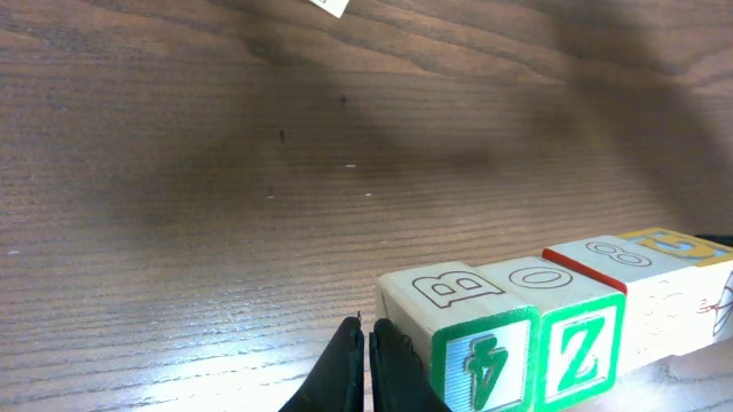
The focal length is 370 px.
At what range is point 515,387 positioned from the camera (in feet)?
0.288

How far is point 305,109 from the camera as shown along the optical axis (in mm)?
189

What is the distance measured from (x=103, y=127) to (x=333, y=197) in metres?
0.106

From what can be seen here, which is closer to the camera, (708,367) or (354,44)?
(354,44)

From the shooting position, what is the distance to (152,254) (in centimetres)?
16.2

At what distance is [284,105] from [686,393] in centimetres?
36.1

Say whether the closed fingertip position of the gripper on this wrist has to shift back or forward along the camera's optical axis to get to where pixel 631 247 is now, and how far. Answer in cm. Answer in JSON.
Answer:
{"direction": "forward", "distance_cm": 2.5}

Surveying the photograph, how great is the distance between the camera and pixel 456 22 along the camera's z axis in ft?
0.742

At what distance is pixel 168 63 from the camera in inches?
6.62

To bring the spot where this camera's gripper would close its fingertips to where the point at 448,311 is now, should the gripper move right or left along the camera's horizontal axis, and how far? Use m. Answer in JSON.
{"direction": "right", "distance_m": 0.019}

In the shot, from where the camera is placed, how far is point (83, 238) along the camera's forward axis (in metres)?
0.153

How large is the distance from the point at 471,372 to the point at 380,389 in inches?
1.15

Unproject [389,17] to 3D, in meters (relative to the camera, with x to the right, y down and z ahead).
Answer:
(0.012, -0.107, 0.210)

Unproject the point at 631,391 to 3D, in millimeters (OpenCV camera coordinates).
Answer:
(187, 132, 262)

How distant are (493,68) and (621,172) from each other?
0.129 metres

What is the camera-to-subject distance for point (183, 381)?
16.3cm

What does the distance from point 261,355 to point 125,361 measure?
0.056 m

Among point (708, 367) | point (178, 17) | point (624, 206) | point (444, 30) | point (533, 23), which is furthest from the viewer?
point (708, 367)

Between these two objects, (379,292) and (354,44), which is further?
(354,44)

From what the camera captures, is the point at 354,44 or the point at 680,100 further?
the point at 680,100

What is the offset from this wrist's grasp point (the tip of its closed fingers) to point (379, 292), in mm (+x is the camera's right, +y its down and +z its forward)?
(4, -10, 6)

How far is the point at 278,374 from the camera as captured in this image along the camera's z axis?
17.7 cm

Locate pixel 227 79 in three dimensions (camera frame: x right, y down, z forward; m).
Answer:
(-0.068, -0.061, 0.177)

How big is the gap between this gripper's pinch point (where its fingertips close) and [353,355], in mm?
24

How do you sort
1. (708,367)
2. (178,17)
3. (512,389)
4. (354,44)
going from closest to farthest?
(512,389) → (178,17) → (354,44) → (708,367)

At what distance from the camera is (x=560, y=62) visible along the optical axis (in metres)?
0.255

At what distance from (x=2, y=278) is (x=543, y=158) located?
11.14 inches
